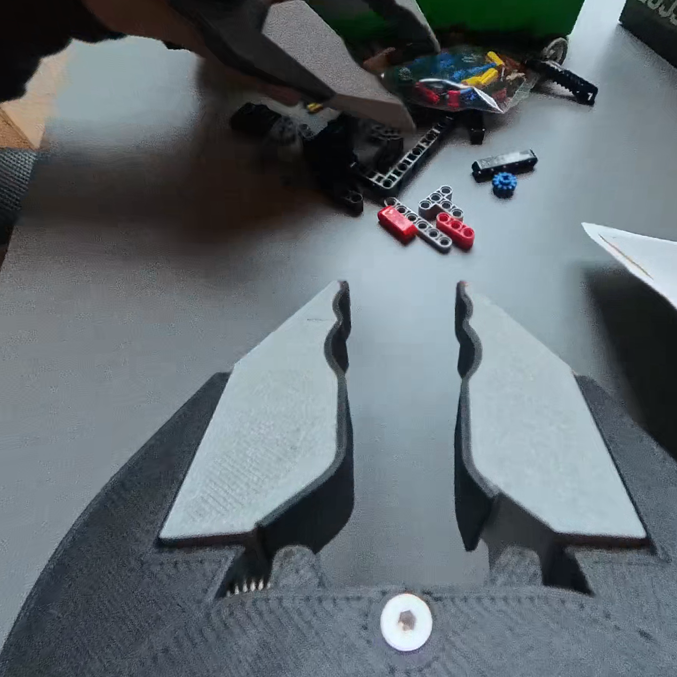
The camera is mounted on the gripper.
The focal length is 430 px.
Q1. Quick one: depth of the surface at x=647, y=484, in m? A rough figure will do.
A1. ~0.06 meters.

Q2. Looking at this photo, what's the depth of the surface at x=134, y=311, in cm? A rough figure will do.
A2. ~23 centimeters.

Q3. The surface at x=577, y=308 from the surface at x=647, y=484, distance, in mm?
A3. ~150 millimeters.

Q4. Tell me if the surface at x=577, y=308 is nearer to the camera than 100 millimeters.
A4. No.

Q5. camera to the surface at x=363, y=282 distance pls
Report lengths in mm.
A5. ~217 millimeters.

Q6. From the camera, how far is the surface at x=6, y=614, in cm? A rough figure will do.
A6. ~17 centimeters.

